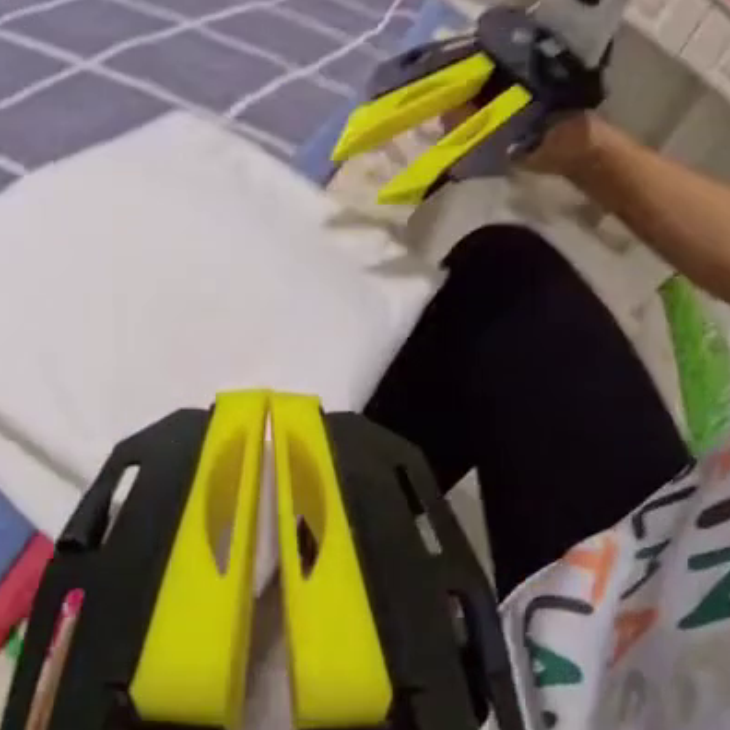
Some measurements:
For the log: distance between pixel (113, 65) and pixel (310, 316)? I need it in centimetres. Tell me briefly.
=> The distance from pixel (113, 65) to pixel (310, 316) is 43.5 centimeters.
Quick one: depth of pixel (242, 260)? I need it in centimetres. Tell me briefly.
=> From where the picture was taken, pixel (242, 260) is about 33.0 centimeters away.
Could you estimate how far pixel (246, 100) is from the camera? I need it in centimetres. Tell me briefly.
=> In camera coordinates, pixel (246, 100) has a depth of 53.5 centimeters.
I'd like the distance from the camera to pixel (37, 329). I need it in centimetres. Tell me briefly.
=> Pixel (37, 329) has a depth from the camera of 24.3 centimeters.
Identify whichever of pixel (113, 65) and pixel (310, 316) lies farther from the camera. Tell me briefly.
=> From the camera's viewpoint, the farther of pixel (113, 65) and pixel (310, 316) is pixel (113, 65).
What is the distance between the camera and pixel (365, 65)? I need it in centimetres. Tell me briefly.
=> From the lens, pixel (365, 65) is about 72.7 centimeters away.
